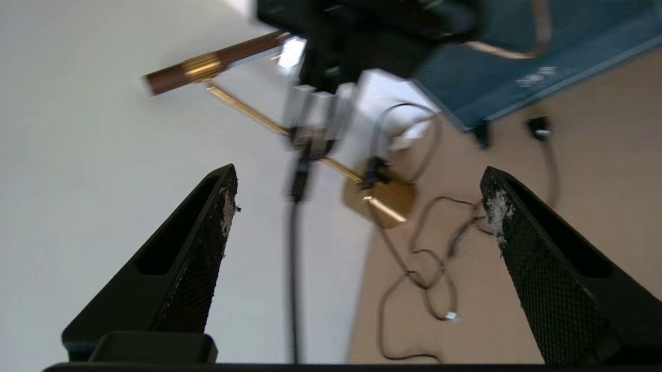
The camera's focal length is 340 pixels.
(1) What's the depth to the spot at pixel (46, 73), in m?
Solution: Around 0.48m
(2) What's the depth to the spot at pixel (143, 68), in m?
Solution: Around 0.57m
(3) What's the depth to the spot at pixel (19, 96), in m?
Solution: Around 0.45m
